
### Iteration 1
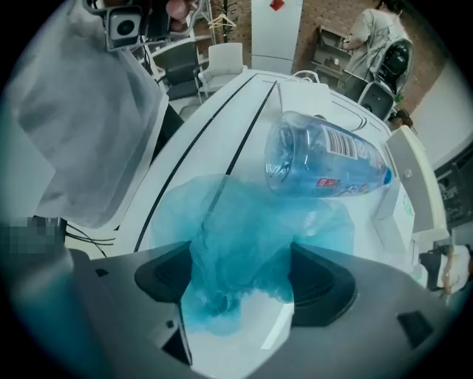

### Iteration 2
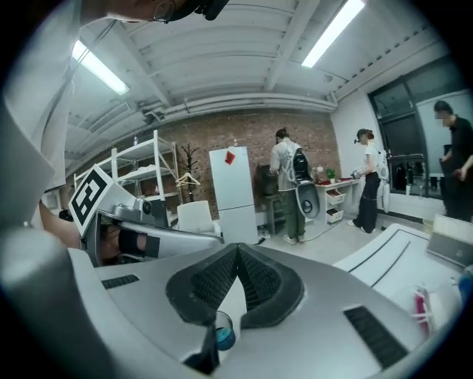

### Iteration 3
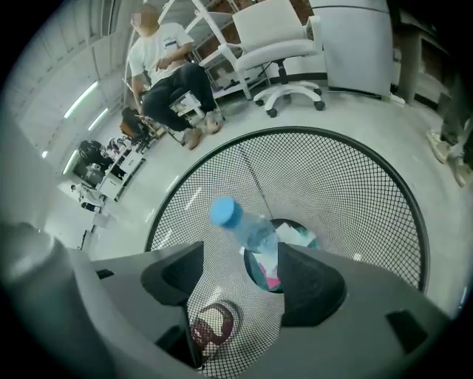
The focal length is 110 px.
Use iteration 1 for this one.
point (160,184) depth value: 154mm
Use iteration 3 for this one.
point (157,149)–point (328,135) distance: 2189mm
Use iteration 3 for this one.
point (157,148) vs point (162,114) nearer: point (162,114)
